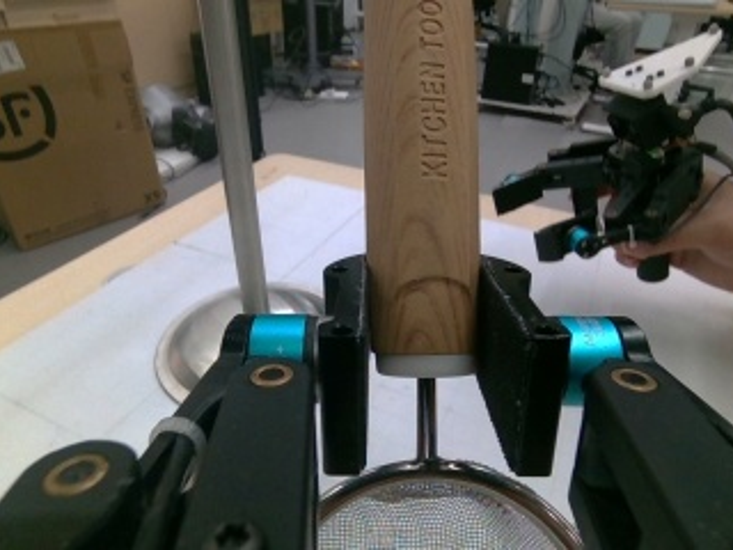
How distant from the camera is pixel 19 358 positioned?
1.163 feet

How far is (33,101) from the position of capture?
5.004 feet

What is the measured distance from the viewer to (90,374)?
1.127ft

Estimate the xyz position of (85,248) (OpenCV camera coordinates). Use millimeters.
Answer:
(-960, -90, 1709)

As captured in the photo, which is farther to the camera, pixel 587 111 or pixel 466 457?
pixel 587 111

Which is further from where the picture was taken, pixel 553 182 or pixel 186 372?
pixel 553 182

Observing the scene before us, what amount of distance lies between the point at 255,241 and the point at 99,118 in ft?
5.508

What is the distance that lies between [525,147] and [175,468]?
291.4cm

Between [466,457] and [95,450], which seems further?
[466,457]

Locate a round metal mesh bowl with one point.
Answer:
[447, 519]

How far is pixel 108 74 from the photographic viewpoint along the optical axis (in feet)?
5.416

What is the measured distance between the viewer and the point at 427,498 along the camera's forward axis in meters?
0.094

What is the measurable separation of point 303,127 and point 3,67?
1697 mm

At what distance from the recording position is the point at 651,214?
0.305 meters

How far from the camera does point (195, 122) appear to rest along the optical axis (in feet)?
7.661

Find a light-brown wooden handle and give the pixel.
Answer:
(420,173)

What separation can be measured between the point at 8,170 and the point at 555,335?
1.903 metres

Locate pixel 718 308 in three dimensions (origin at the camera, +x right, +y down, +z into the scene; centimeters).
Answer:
(30.4, 2.9, 42.2)

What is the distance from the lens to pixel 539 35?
3.173m
